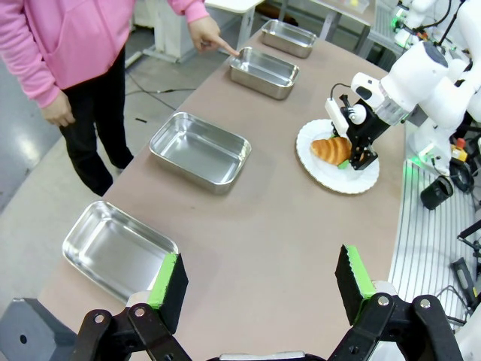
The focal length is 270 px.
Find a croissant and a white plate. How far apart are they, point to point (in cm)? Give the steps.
Croissant: pixel (333, 150), depth ≈ 60.4 cm
White plate: pixel (348, 180), depth ≈ 60.0 cm
Offset in the image plane ≈ 7.8 cm
Depth offset = 60.4 - 60.0 = 0.4 cm
Distance = √(offset in the image plane² + depth offset²) = √(7.8² + 0.4²) = 7.8 cm
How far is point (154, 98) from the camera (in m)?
1.89
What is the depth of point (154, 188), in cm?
52.7
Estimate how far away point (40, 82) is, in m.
0.51
